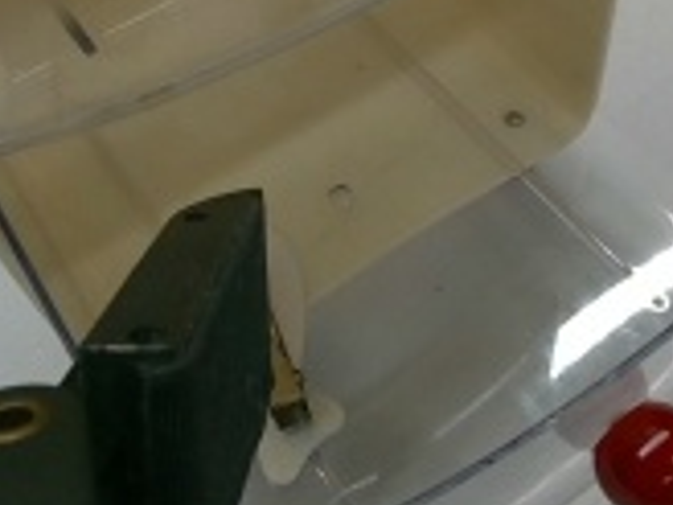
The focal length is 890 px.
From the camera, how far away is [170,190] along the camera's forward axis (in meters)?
0.215

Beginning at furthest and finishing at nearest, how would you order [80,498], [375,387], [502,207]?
[502,207]
[375,387]
[80,498]

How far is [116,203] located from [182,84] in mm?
108

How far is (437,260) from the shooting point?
216 mm

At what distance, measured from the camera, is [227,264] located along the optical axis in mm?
84

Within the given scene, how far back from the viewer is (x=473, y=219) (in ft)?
0.724

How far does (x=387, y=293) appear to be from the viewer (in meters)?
0.213

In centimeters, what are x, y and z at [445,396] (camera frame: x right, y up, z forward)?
(2.4, -3.2, 19.8)

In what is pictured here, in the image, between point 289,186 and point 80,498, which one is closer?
point 80,498

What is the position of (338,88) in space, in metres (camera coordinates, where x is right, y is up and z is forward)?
(0.001, 0.042, 0.225)

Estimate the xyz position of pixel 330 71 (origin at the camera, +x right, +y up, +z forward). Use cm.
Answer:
(-0.1, 4.7, 22.8)

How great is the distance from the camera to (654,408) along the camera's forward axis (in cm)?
13.0

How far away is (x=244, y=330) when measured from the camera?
0.087 metres

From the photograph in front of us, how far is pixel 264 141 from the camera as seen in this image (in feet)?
0.720

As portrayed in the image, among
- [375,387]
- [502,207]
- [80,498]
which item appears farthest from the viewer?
[502,207]

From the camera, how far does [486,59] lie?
0.222 meters

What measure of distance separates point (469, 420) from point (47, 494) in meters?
0.144

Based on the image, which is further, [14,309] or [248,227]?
[14,309]

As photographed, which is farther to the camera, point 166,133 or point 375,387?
point 166,133

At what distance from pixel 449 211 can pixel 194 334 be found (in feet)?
0.451

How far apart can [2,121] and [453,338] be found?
4.76 inches

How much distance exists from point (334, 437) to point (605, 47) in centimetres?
10.3
